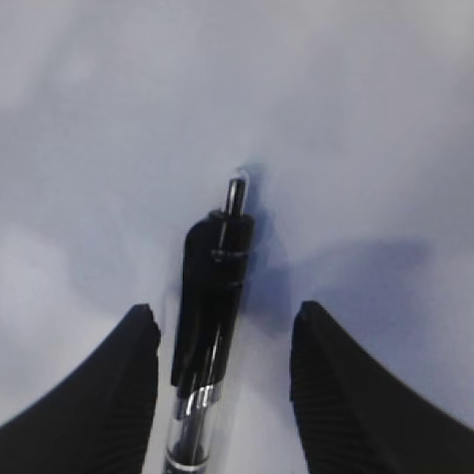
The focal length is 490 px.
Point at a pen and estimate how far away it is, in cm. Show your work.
Position in the image: (218, 242)
Edges: (179, 318), (233, 328)
Apparent size = sqrt((233 - 179)^2 + (328 - 318)^2) = 55 px
Actual size: about 1.4 cm
Distance from the camera = focal length * actual size / apparent size = 490 * 1.4 / 55 = 12.5 cm
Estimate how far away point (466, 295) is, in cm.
12.2
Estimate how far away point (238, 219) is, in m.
0.116
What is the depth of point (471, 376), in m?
0.126
